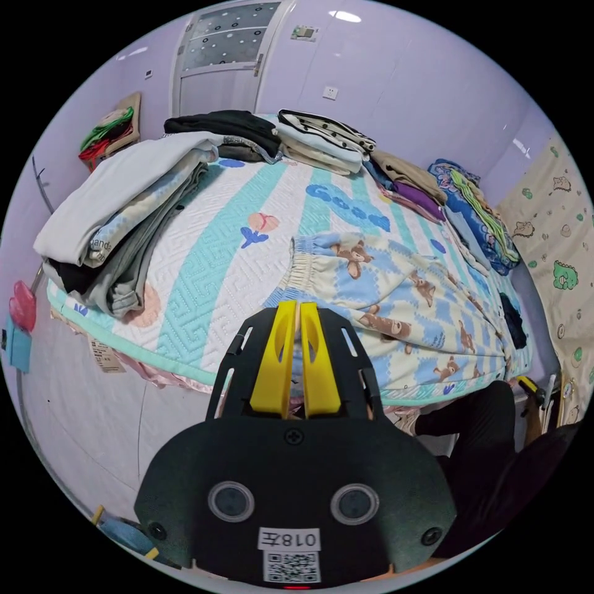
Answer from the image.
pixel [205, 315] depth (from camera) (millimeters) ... 271
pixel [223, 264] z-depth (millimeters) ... 307
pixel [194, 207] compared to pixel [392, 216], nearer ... pixel [194, 207]
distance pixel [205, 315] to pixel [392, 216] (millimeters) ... 794
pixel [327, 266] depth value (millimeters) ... 320
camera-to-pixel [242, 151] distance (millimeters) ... 500
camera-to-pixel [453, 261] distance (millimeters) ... 661
